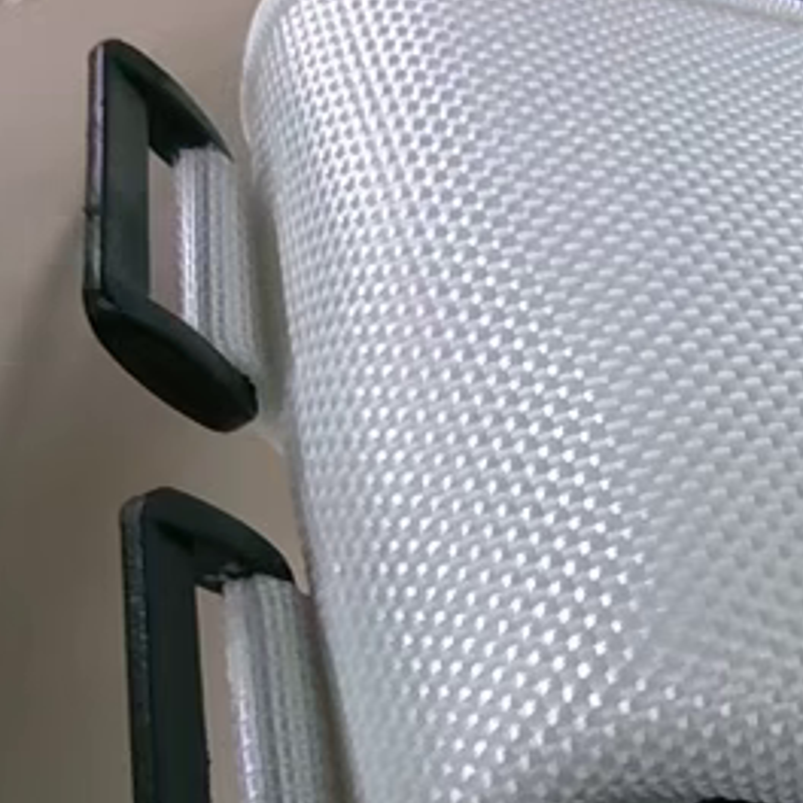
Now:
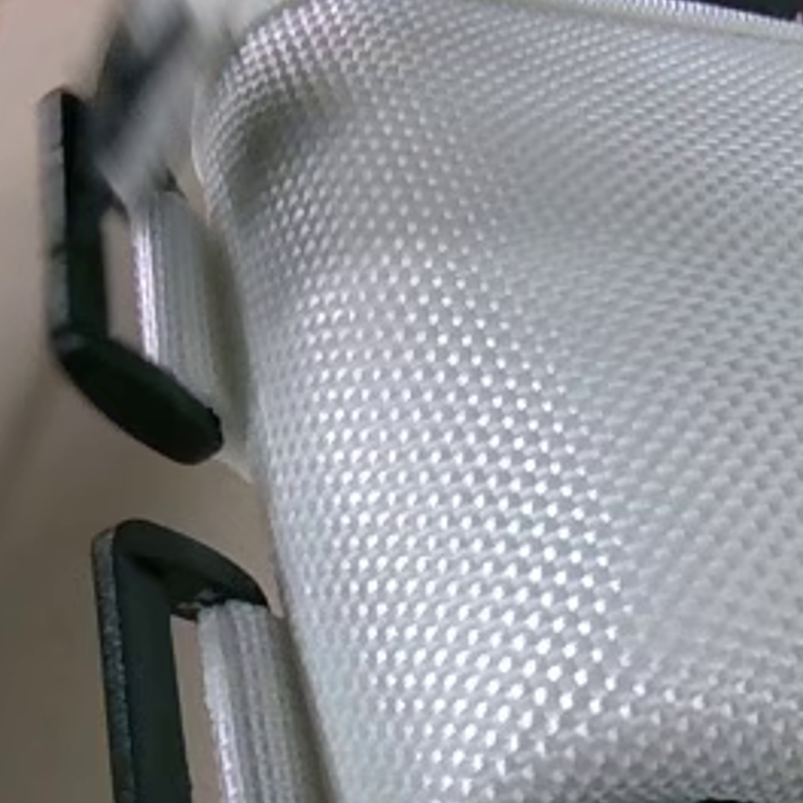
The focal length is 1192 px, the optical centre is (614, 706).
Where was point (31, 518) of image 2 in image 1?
[61, 469]
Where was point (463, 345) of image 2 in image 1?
[505, 327]
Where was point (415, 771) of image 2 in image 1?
[435, 758]
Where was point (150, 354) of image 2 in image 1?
[188, 317]
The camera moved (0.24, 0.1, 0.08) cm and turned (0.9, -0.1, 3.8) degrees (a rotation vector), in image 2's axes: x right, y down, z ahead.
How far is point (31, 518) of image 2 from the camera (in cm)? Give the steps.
Match in image 1: (61, 469)
Lens distortion: small
Without the rotation = (61, 469) rotated by (-0.9, 0.1, -3.8) degrees = (51, 525)
Shift in x = 51 - 31 = 20 px
Pixels from centre = 51 - 614 = -563 px
Depth = (focal length * move right - pixels from centre * move ahead) / shift = (1192 * 0.24 - (-563) * 0.08) / 20 = (286.08 - (-45.04)) / 20 = 331.12 / 20 = 16.6 cm
